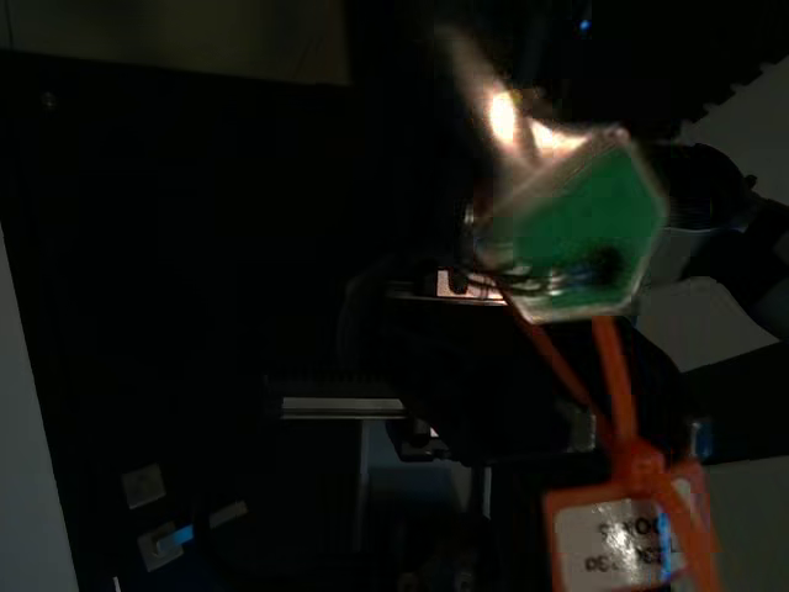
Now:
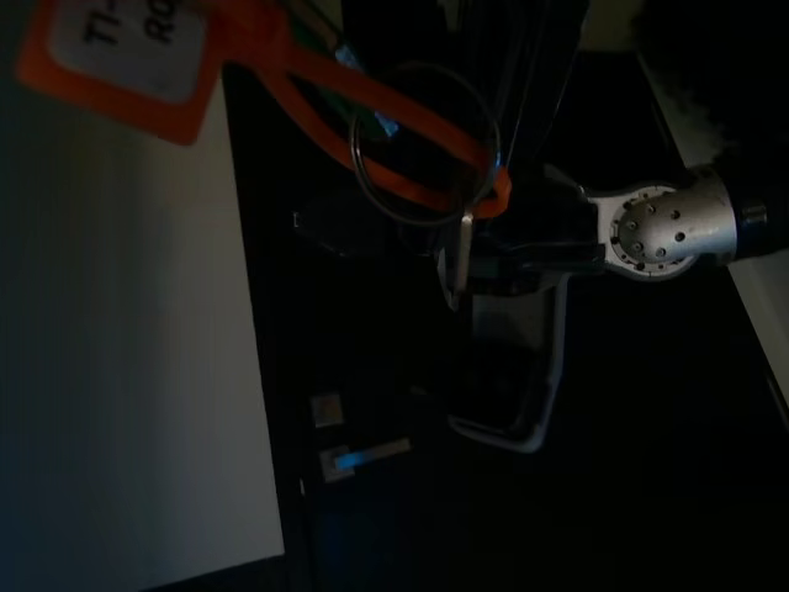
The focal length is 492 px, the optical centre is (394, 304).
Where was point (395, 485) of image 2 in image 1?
[233, 554]
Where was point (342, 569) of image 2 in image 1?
out of view
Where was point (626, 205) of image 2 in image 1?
moved
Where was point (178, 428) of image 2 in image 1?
out of view
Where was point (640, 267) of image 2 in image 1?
moved
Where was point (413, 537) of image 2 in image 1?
out of view
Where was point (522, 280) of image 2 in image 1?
moved
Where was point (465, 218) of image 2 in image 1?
moved
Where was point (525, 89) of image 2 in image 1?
moved
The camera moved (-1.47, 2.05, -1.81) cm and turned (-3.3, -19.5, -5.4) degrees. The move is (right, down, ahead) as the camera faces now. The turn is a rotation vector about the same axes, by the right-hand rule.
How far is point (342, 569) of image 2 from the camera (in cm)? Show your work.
In image 1: out of view, so can't triangulate
Depth ≈ 79.9 cm
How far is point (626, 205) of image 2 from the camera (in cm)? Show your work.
In image 1: it moved, so can't triangulate
Depth ≈ 29.9 cm
